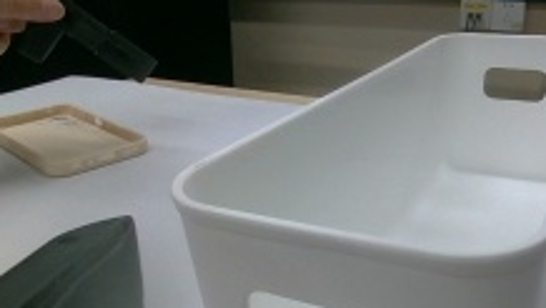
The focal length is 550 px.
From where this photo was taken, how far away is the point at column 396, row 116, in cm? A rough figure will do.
about 29 cm
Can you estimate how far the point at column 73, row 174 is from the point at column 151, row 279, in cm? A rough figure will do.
about 18 cm
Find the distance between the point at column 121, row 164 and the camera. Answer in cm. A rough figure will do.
about 45 cm
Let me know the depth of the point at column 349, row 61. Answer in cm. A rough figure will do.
about 172 cm
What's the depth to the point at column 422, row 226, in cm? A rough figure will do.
about 31 cm
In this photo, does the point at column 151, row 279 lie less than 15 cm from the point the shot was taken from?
nope
